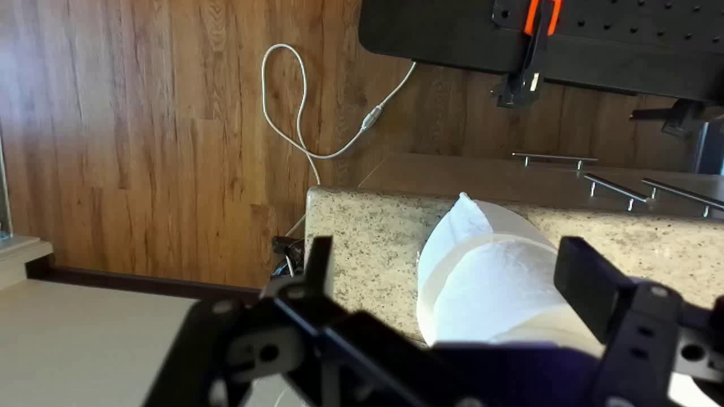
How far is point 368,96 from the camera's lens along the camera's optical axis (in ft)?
4.147

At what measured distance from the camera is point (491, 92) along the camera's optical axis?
3.996ft

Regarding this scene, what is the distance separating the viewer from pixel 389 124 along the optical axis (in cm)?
128.3

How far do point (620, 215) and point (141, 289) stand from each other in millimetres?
1446

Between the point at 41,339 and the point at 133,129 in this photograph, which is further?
the point at 133,129

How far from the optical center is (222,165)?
4.521ft

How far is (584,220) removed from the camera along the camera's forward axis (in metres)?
0.431

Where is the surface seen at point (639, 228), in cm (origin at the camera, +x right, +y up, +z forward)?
(28.1, -2.5, 42.5)

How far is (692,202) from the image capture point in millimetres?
518

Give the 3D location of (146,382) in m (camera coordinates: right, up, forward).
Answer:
(-0.502, -0.410, 0.952)

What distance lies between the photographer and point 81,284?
4.730ft

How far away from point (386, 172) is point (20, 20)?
149.3 centimetres

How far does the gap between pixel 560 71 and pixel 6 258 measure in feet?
5.683

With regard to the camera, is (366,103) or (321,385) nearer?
(321,385)

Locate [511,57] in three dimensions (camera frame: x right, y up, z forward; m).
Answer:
(0.156, 0.157, 0.445)

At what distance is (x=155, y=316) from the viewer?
1.248 m

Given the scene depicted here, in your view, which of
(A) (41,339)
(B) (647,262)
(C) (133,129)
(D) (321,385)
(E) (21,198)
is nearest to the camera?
(D) (321,385)

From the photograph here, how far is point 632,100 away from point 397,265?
41.78 inches

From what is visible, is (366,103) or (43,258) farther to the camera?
(43,258)

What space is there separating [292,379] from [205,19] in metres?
1.411

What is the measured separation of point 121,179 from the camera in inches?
56.74

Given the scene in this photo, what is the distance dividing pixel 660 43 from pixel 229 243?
1.300 metres

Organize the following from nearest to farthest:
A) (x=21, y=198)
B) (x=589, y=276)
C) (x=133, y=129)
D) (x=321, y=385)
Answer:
(x=321, y=385) → (x=589, y=276) → (x=133, y=129) → (x=21, y=198)
